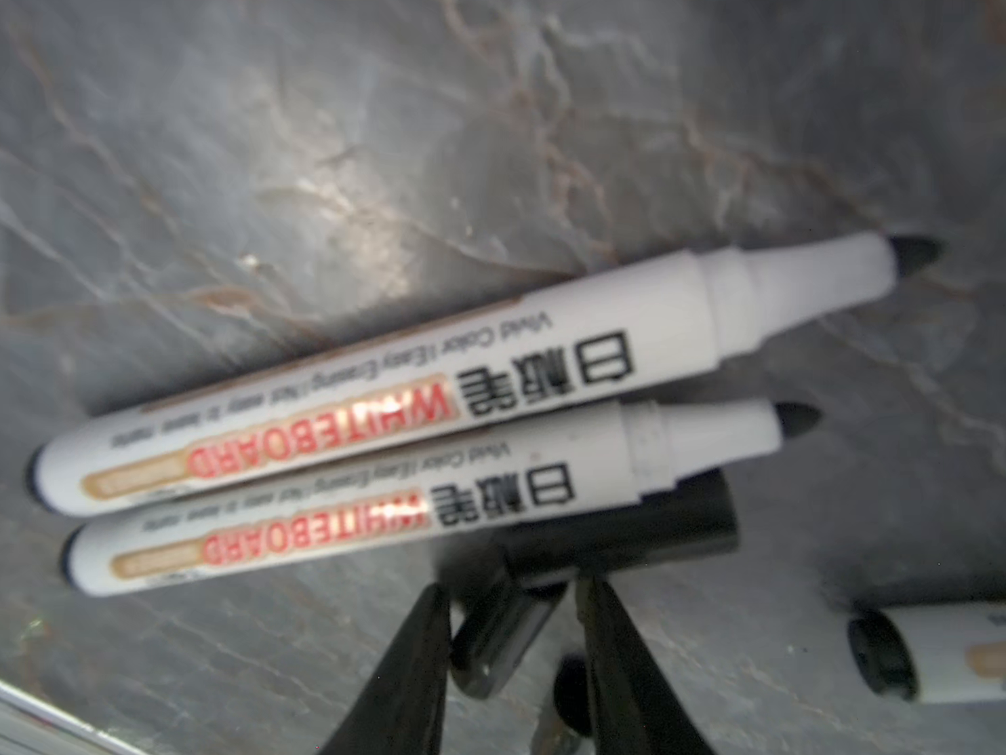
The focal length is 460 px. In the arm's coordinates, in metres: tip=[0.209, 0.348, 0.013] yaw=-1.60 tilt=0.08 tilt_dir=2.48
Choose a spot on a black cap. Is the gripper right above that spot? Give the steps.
Black cap: at (499, 634)
Spot straight below the gripper: (511, 610)
Offset right in the image ≈ -0.002 m
Offset up in the image ≈ 0.005 m (measured parallel to the ground, though from here the point appears below the landing spot)
Image right, in the arm's axes = (cos(yaw), sin(yaw)) = (cos(-1.60), sin(-1.60)) = (-0.029, -1.000)
Image up, in the arm's axes = (-sin(yaw), cos(yaw)) = (1.000, -0.029)
Move = offset right × image right + offset up × image up = -0.002 × (-0.029, -1.000) + 0.005 × (1.000, -0.029) = (0.005, 0.002) m
Goal = tip + move = (0.209, 0.348) + (0.005, 0.002) = (0.214, 0.350) m
Length of the move = √(0.005² + 0.002²) = 0.005 m
Lined up (within 0.02 m)? 0.005 < 0.02, so yes
